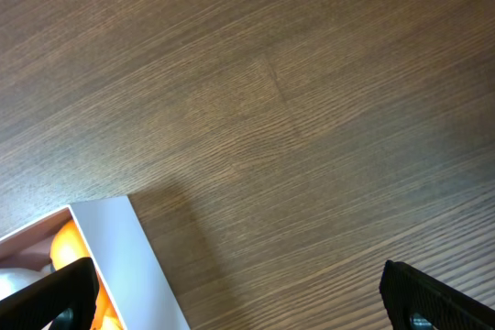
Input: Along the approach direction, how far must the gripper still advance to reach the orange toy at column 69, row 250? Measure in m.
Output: Approx. 0.126 meters
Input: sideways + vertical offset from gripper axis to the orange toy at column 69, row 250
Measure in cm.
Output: 15.3 centimeters to the left, then 10.2 centimeters down
